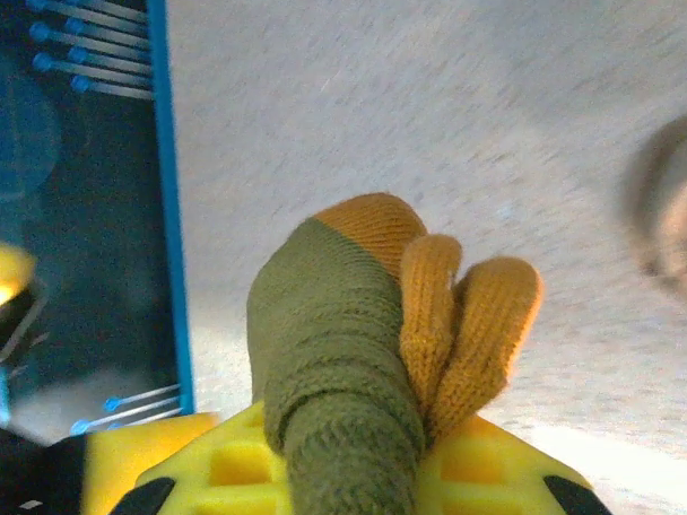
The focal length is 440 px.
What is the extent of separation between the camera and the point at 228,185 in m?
0.50

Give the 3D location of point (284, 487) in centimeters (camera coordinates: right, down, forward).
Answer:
(-0.8, 3.2, 6.0)

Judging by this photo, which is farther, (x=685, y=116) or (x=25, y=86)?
(x=25, y=86)

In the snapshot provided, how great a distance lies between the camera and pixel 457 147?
28.3 cm

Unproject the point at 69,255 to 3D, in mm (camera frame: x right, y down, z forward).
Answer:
(-356, -2, 577)

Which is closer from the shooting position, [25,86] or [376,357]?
[376,357]

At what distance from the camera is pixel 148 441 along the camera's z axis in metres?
0.17

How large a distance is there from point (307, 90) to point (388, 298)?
0.34 m

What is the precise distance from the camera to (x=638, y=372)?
0.22 meters

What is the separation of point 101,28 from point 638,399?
0.72 m

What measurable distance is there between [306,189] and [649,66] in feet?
0.86

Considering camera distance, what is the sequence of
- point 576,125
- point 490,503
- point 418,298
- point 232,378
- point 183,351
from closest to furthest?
point 490,503, point 418,298, point 576,125, point 232,378, point 183,351

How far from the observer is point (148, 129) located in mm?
645

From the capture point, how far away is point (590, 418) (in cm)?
23.4

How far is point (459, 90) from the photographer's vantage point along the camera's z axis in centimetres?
27.8

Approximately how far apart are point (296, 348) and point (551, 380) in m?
0.22

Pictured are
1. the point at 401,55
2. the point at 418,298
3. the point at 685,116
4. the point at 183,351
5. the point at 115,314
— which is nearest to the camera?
the point at 418,298

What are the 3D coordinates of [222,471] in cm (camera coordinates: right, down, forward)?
(-1.8, 3.2, 6.5)

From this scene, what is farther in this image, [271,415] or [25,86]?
[25,86]

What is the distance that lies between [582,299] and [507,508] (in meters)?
0.21

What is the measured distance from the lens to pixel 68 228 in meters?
0.58

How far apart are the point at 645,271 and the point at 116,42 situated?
2.250ft

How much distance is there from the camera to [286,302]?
101mm
